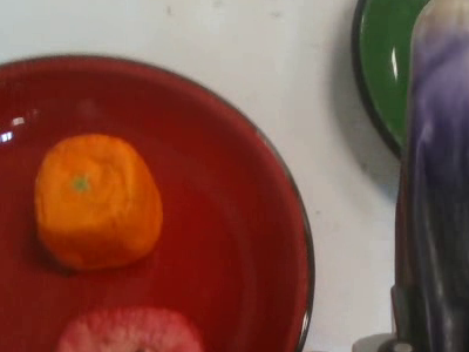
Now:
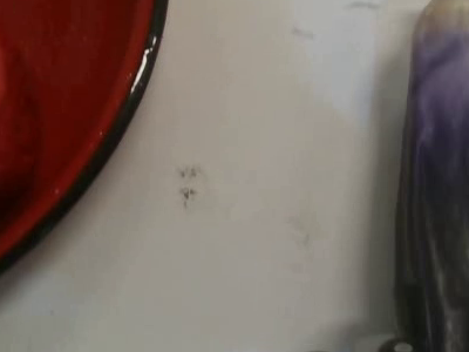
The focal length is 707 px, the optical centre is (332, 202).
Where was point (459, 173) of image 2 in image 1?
moved
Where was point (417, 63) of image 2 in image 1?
moved
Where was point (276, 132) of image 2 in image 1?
out of view
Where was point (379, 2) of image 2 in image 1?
hidden
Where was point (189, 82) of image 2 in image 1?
out of view
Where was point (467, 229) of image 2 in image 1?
moved
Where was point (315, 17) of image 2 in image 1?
hidden
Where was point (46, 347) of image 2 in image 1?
out of view
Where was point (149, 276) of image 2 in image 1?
out of view
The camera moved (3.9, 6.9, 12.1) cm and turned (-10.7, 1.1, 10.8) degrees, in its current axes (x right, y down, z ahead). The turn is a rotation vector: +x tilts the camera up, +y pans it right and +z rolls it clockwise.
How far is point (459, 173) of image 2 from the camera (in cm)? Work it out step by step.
In image 1: it moved, so can't triangulate
Depth by eye ≈ 18.4 cm
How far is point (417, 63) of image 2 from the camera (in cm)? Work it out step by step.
In image 1: it moved, so can't triangulate
Depth by eye ≈ 19.7 cm
